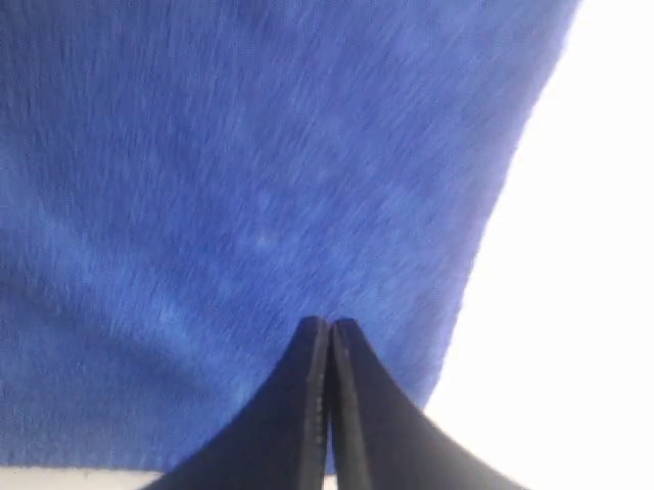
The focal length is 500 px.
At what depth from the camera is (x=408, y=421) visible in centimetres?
7.5

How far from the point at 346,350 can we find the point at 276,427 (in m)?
0.03

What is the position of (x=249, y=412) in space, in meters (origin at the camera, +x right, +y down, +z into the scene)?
(-0.012, 0.029, 0.077)

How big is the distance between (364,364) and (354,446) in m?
0.02

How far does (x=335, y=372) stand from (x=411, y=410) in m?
0.02

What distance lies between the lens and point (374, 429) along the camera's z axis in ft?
0.24

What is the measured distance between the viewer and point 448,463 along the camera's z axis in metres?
0.06

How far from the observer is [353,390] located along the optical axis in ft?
0.28

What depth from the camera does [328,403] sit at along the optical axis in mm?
99

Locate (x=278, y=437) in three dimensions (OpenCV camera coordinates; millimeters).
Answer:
(-7, 30, 70)

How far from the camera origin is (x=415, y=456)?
0.215ft

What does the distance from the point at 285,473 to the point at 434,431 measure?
24 mm

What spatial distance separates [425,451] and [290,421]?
0.02m

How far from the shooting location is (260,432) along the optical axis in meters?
0.07

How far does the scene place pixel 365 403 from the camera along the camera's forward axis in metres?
0.08

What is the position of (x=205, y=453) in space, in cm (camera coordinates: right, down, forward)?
(-1.6, 3.0, 6.6)

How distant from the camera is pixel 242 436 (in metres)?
0.07

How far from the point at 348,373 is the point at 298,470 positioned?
1.14 inches
